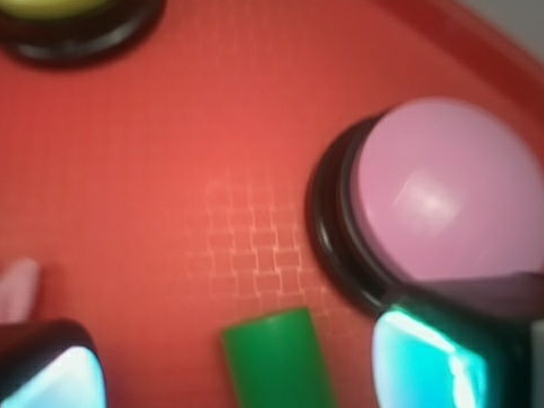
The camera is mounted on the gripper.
**Question:** In terms of depth, which comes first from the camera: the cylinder at column 289, row 396 or the spot at column 81, row 189?
**Answer:** cylinder at column 289, row 396

**Question:** In terms of depth, which comes first from the camera: the spot at column 292, row 92 or the spot at column 99, row 200?
**Answer:** spot at column 99, row 200

**Question:** In terms of depth, which comes first from the camera: the spot at column 308, row 143 or the spot at column 490, row 219?
**Answer:** spot at column 490, row 219

**Question:** how far is the spot at column 81, row 189 from the cylinder at column 289, row 396 in real life
(Unit: inches)
**Answer:** 4.3

**Question:** Report the depth value at the spot at column 274, row 293. (Unit: inches)
**Answer:** 5.7

